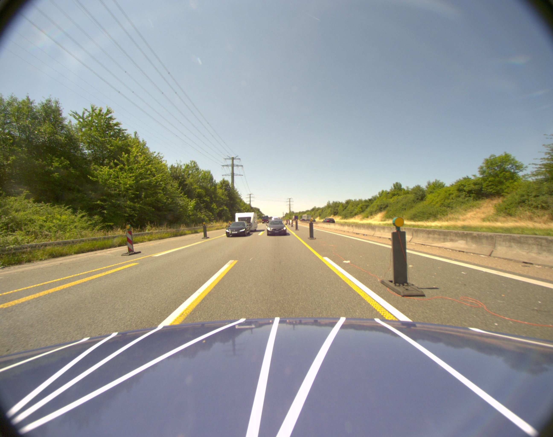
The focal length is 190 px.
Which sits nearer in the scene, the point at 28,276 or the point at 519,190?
the point at 28,276

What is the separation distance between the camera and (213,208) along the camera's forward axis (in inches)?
1739

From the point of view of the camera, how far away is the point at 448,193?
35491mm

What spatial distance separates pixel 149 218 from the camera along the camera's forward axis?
20.8m

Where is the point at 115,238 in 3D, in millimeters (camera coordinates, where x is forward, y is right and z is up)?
(13664, -11400, -1243)

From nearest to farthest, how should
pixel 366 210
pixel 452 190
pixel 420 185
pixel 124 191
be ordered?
pixel 124 191, pixel 452 190, pixel 420 185, pixel 366 210

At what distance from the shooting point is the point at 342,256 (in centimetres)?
818

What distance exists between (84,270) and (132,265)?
1485 mm

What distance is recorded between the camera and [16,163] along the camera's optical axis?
1378cm

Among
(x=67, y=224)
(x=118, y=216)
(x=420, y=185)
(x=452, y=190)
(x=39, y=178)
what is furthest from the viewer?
(x=420, y=185)

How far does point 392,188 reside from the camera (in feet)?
220

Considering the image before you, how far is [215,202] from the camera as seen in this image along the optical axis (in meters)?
51.2

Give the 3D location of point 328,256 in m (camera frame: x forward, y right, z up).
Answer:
(8.16, 2.14, -1.52)

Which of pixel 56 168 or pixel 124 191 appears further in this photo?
pixel 124 191

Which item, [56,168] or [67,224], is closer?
[67,224]

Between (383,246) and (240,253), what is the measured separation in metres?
7.55

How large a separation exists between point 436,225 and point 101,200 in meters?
42.7

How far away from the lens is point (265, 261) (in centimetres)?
769

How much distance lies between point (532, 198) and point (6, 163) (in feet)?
166

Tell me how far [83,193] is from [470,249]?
2709cm

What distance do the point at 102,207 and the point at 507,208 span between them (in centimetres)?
4699

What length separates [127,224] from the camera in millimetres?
20667

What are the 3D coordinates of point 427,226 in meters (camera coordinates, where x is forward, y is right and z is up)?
(31.54, 24.29, -0.90)
